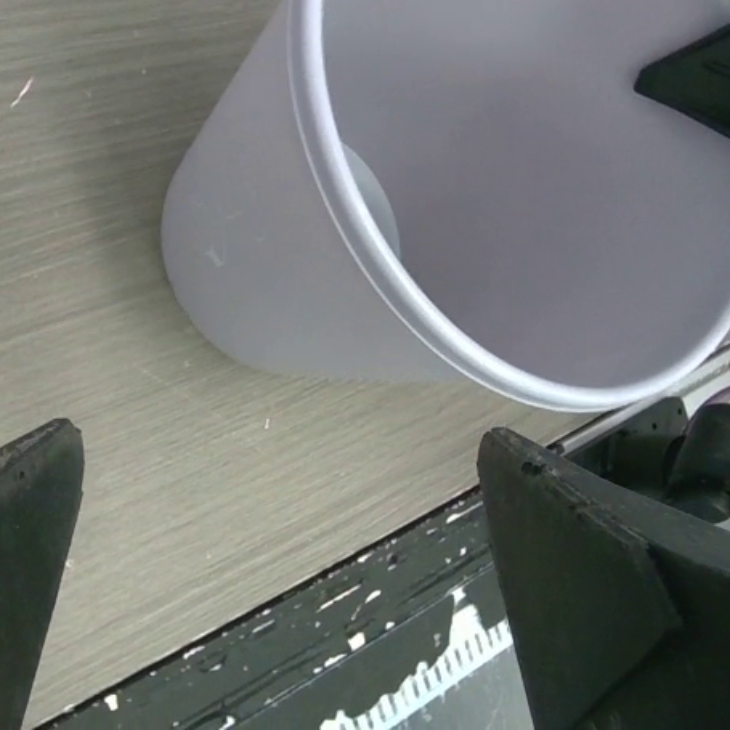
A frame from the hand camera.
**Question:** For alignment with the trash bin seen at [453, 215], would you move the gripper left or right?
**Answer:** right

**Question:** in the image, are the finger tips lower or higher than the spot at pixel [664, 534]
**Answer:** higher

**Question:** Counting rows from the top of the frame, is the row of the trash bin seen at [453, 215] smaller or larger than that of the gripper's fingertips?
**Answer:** smaller

